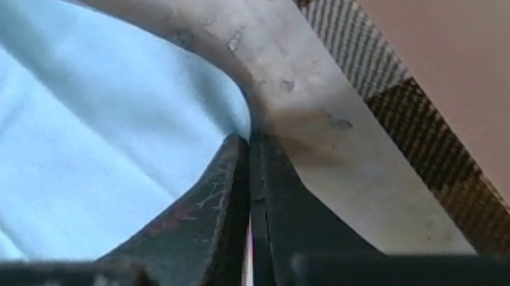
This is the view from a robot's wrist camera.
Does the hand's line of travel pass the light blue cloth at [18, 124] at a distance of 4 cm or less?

No.

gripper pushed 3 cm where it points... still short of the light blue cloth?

No.

